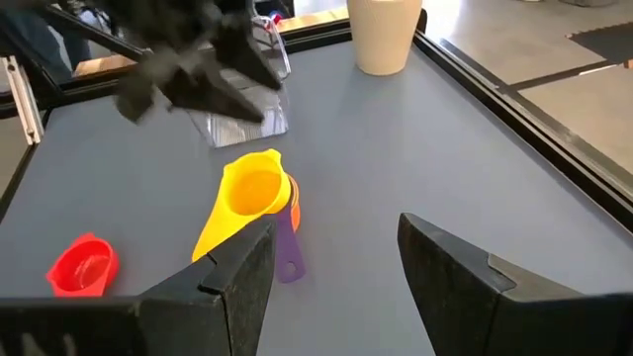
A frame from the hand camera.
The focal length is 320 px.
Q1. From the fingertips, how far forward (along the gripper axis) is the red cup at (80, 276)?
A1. 20.6 cm forward.

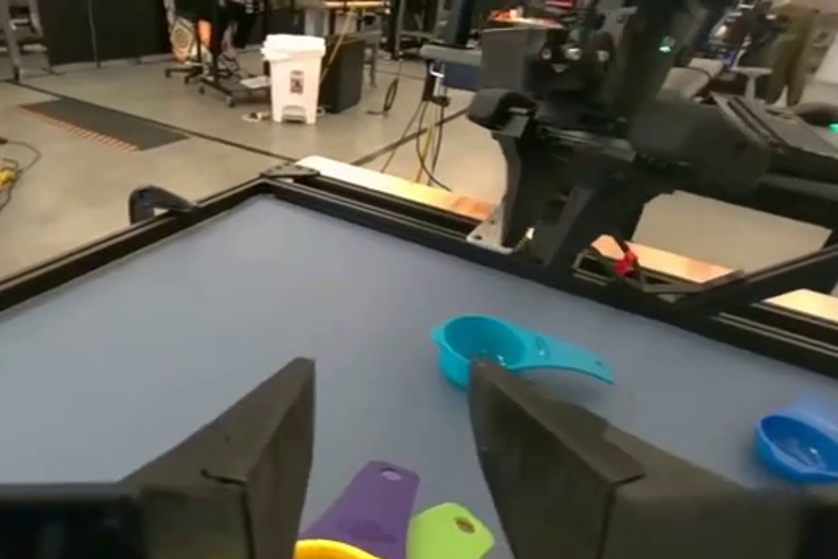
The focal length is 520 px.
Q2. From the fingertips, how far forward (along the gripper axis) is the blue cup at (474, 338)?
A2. 27.4 cm forward.

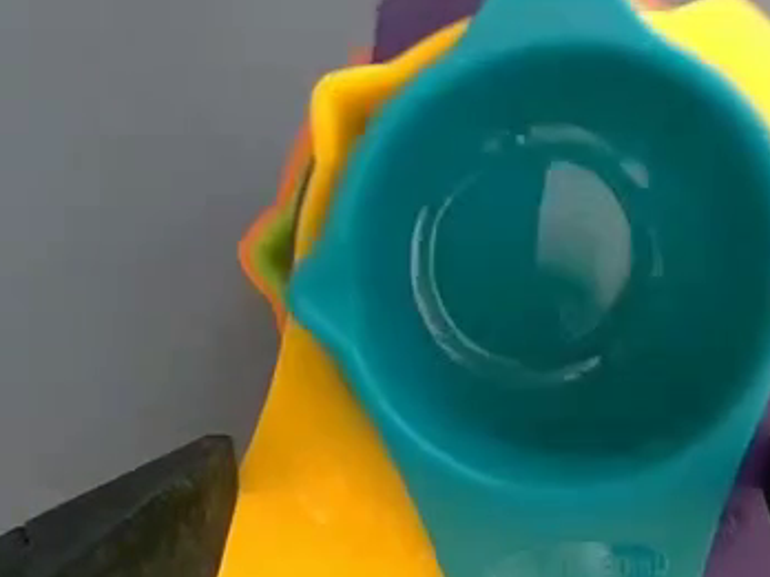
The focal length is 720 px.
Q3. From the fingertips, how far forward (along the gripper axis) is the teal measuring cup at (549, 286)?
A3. 1.2 cm forward.

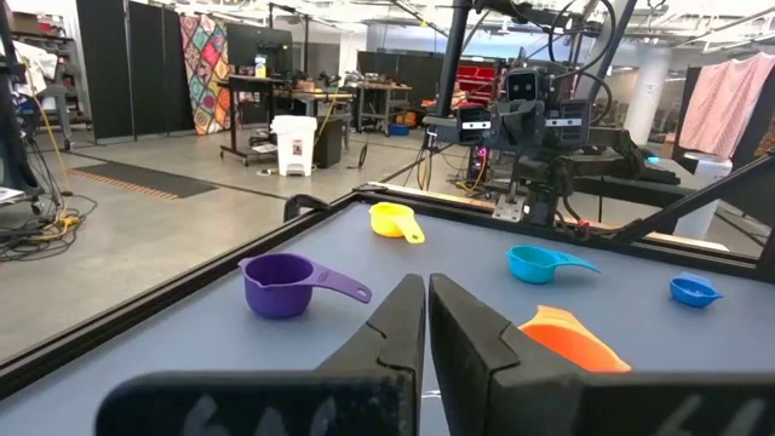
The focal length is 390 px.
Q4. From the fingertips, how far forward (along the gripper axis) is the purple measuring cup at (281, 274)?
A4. 31.0 cm forward.

